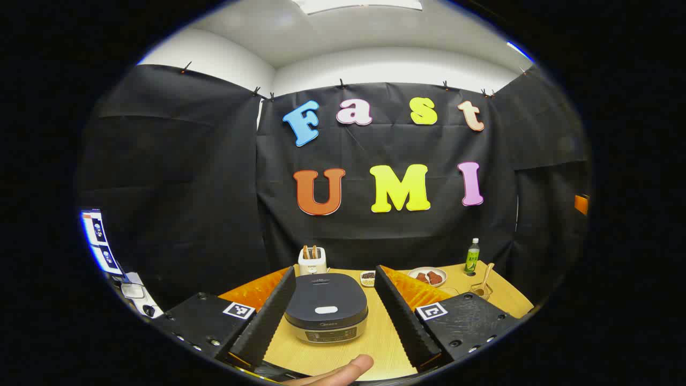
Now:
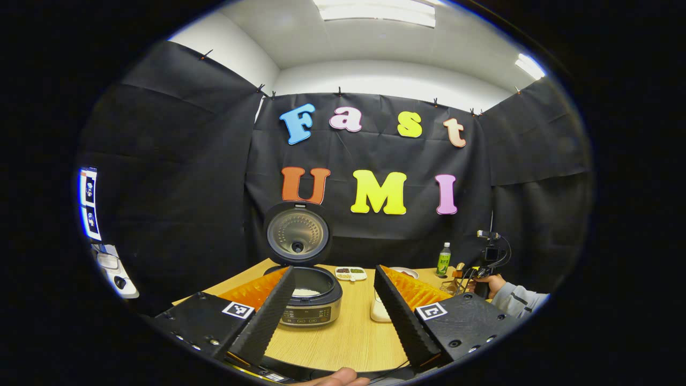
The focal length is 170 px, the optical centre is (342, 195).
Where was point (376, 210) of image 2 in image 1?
[398, 207]
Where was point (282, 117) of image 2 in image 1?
[285, 118]
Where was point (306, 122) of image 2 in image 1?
[312, 120]
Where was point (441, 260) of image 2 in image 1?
[469, 257]
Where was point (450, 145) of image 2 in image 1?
[469, 129]
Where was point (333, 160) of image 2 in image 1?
[346, 158]
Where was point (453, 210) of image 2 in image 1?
[479, 200]
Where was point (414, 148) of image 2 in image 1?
[431, 136]
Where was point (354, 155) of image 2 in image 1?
[368, 150]
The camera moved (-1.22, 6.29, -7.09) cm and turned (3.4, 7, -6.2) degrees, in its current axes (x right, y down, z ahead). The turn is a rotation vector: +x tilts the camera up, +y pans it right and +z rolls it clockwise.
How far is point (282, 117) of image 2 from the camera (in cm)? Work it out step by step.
Match in image 1: (285, 118)
Lens distortion: too large to triangulate
Depth by eye ≈ 108.0 cm
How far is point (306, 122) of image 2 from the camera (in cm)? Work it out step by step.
Match in image 1: (312, 120)
Lens distortion: too large to triangulate
Depth by eye ≈ 108.4 cm
